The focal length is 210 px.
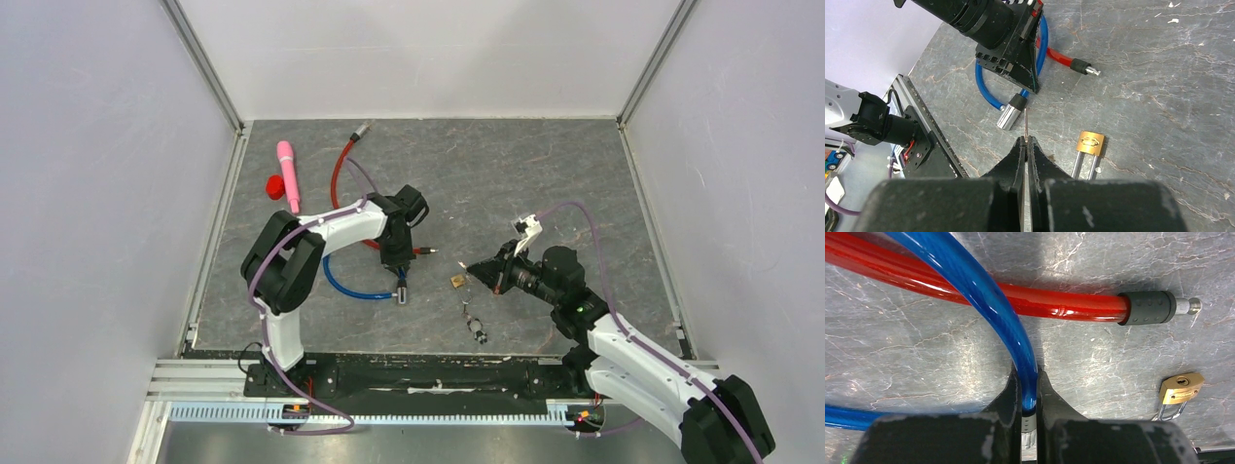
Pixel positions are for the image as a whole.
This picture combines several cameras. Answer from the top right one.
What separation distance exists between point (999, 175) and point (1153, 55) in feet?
0.839

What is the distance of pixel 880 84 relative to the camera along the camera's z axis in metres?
0.685

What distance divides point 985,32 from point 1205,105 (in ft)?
0.794

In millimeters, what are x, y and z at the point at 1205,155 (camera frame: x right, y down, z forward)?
(166, 36, 195)

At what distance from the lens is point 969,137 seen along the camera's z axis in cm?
39.2

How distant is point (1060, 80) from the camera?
31.7 cm

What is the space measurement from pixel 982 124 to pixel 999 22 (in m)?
0.199

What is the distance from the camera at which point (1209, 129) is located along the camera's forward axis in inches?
7.84

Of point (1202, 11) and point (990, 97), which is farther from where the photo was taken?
point (990, 97)

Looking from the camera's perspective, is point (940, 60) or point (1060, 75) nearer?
point (1060, 75)

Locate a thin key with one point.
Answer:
(1025, 123)

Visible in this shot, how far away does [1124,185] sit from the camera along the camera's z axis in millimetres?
33

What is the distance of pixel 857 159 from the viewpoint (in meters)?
0.651

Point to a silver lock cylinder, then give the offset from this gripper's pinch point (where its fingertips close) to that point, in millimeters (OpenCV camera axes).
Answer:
(1010, 117), offset (-28, -16, 179)

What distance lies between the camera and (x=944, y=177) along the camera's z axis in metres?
0.390

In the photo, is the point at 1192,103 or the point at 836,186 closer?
the point at 1192,103

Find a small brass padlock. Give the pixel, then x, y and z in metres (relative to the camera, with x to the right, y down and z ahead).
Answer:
(1092, 142), at (0.074, 0.031, 0.246)

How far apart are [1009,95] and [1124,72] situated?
0.187 m

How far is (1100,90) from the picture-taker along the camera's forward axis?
10.80 inches

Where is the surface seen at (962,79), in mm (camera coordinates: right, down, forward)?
(-149, -83, 468)
